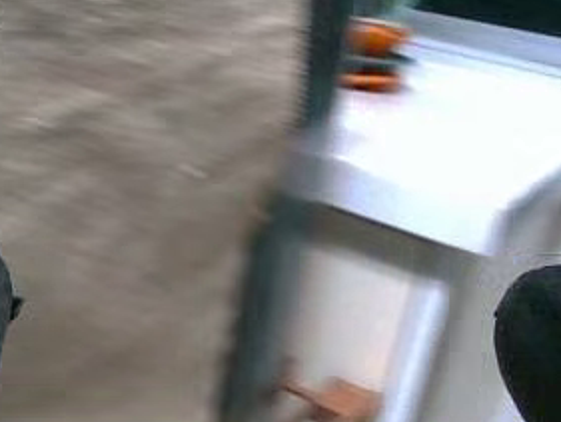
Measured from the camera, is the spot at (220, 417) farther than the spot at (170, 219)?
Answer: Yes.
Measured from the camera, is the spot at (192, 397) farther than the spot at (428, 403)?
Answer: No.
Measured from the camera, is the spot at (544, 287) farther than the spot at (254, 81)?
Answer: No.
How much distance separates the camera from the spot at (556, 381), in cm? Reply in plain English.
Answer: Roughly 9.2 cm from the viewpoint.
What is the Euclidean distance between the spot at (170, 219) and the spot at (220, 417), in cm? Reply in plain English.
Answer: Roughly 15.3 cm.
